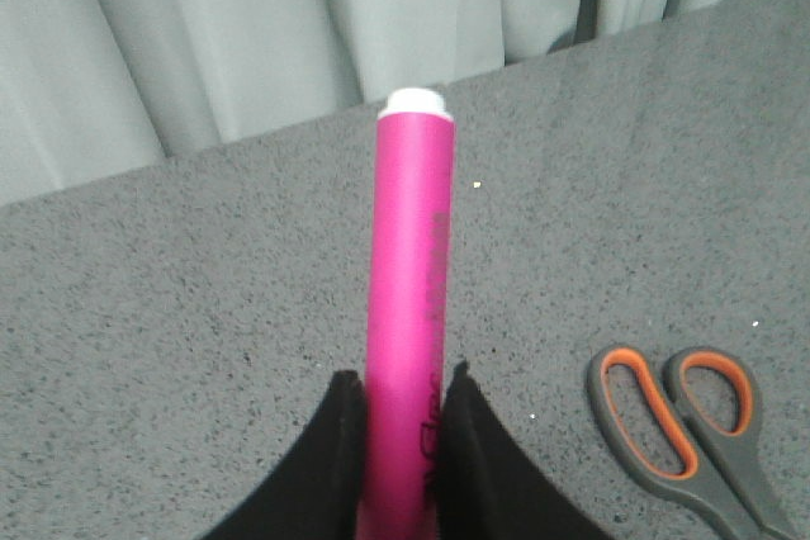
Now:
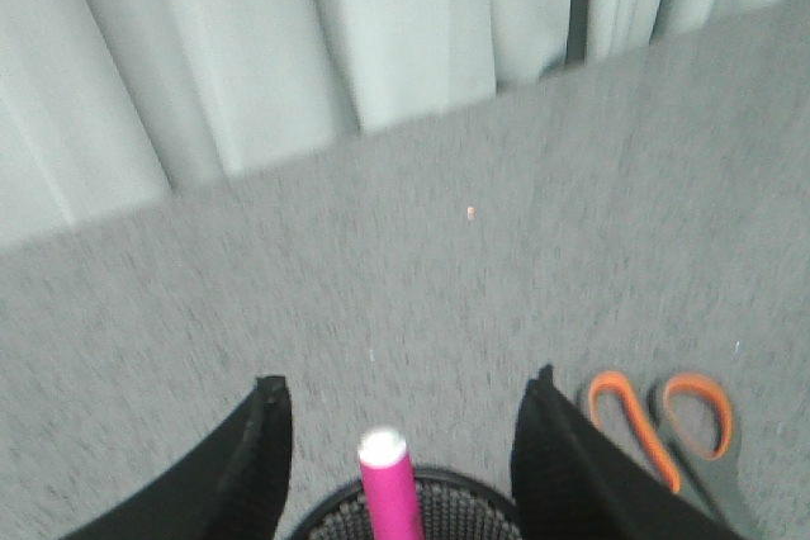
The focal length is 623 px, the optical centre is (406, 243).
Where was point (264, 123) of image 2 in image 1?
[263, 88]
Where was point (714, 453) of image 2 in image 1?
[733, 430]
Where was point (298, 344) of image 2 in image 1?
[294, 312]
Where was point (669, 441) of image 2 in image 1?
[686, 418]
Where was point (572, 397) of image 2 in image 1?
[581, 372]
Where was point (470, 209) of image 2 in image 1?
[477, 182]
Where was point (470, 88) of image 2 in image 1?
[478, 62]
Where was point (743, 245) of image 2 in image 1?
[761, 222]
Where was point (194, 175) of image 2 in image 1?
[189, 141]
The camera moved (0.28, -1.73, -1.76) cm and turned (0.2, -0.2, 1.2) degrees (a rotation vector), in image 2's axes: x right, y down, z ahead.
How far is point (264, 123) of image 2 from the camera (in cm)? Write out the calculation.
Same point in image 1: (263, 88)
Lens distortion: small
With the camera's turn undone = (263, 88) rotated by (-0.2, 0.2, -1.2) degrees = (262, 93)
Disparity in y = 93 − 123 = -30 px
Pixels from centre = 93 − 243 = -150 px
Depth = (focal length × move down − pixels from centre × move ahead) ÷ disparity = (623 × (-1.73) − (-150) × (-1.76)) ÷ (-30) = (-1077.79 − 264) ÷ (-30) = -1341.79 ÷ (-30) = 44.7 cm
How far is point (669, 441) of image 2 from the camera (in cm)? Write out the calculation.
Same point in image 1: (686, 418)
Lens distortion: small
With the camera's turn undone = (686, 418) rotated by (-0.2, 0.2, -1.2) degrees = (693, 415)
Disparity in y = 415 − 441 = -26 px
Pixels from centre = 415 − 243 = 172 px
Depth = (focal length × move down − pixels from centre × move ahead) ÷ disparity = (623 × (-1.73) − 172 × (-1.76)) ÷ (-26) = (-1077.79 − (-302.72)) ÷ (-26) = -775.07 ÷ (-26) = 29.8 cm
